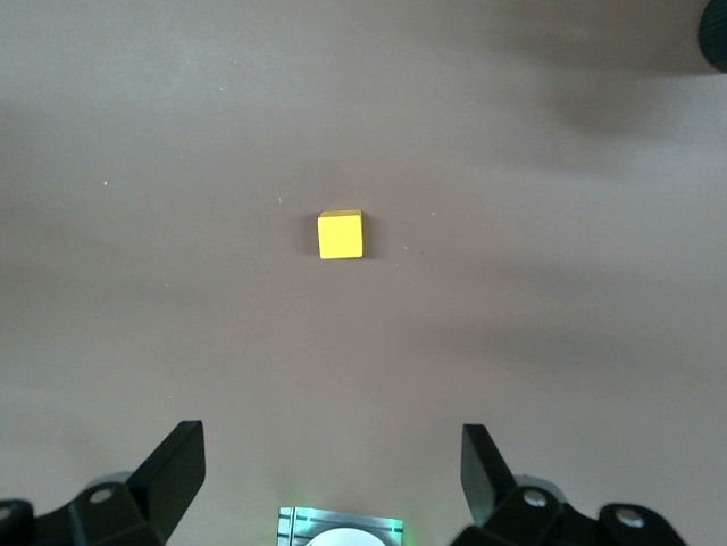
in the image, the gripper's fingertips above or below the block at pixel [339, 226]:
Below.
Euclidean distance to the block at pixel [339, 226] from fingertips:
36.8 centimetres.
